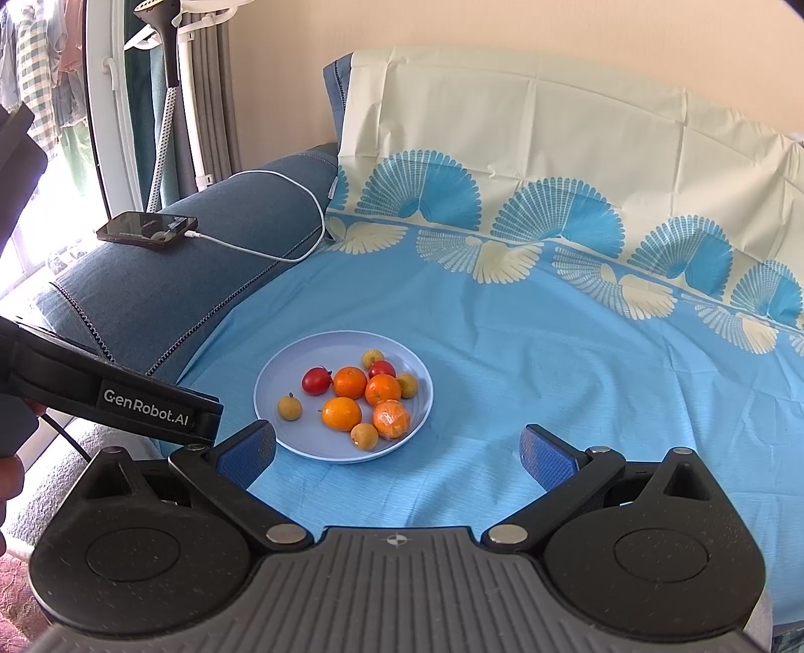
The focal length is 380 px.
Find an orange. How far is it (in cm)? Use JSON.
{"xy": [383, 386], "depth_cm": 39.2}
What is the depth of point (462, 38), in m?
0.641
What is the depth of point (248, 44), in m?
0.799
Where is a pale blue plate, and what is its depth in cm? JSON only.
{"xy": [333, 350], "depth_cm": 46.8}
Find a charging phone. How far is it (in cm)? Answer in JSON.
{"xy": [132, 227], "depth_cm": 40.9}
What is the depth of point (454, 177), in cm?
70.0
